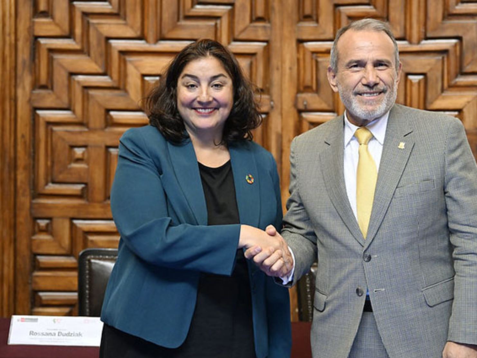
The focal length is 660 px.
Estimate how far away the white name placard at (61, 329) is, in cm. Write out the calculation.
Endpoints: (8, 329), (101, 332)
Real span: about 30.5 cm
Span in pixels = sqrt((101 - 8)^2 + (332 - 329)^2) = 93 px
Distance from the camera = focal length * real span / span in pixels = 660 * 30.5 / 93 = 216.5 cm
